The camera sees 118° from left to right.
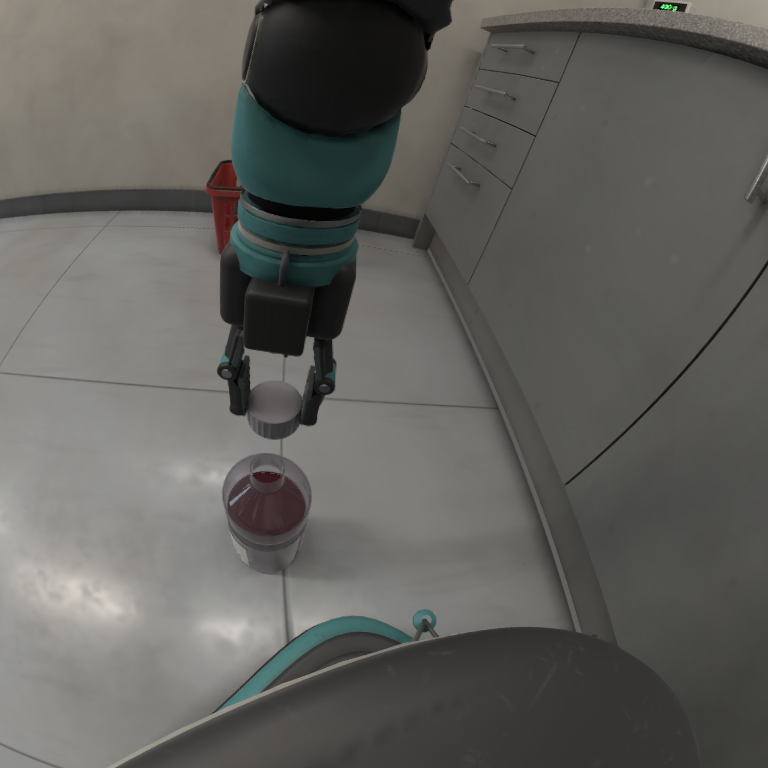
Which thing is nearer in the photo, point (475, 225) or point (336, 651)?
point (336, 651)

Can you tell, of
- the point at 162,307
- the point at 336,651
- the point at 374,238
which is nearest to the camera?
the point at 336,651

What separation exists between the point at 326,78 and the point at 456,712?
24.8 centimetres

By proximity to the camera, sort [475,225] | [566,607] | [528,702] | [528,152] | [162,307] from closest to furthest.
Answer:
1. [528,702]
2. [566,607]
3. [528,152]
4. [162,307]
5. [475,225]

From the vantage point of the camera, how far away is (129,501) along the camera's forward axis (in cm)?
49.6

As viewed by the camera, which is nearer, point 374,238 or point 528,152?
point 528,152

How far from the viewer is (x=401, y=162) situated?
1.189m

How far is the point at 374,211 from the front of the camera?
132.0 cm

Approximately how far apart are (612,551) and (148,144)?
1.675 meters

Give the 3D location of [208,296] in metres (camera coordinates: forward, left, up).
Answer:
(0.880, 0.456, 0.227)

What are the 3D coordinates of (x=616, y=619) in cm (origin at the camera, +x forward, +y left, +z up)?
(40.2, -34.6, -35.0)

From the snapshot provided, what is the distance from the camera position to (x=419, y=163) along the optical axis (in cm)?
119.9

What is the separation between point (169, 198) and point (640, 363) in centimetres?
149.2

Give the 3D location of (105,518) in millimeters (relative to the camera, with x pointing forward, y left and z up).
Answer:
(461, 451, -218)

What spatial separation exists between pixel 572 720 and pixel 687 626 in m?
0.378

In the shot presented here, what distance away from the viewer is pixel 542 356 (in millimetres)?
657

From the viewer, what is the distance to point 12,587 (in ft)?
1.027

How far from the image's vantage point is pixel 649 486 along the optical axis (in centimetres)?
40.5

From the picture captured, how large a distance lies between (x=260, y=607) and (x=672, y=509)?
0.585 metres

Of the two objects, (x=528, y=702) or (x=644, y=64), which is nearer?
(x=528, y=702)

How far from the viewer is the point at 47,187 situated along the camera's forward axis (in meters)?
0.902

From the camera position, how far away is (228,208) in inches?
43.40

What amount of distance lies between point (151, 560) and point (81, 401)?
365 mm
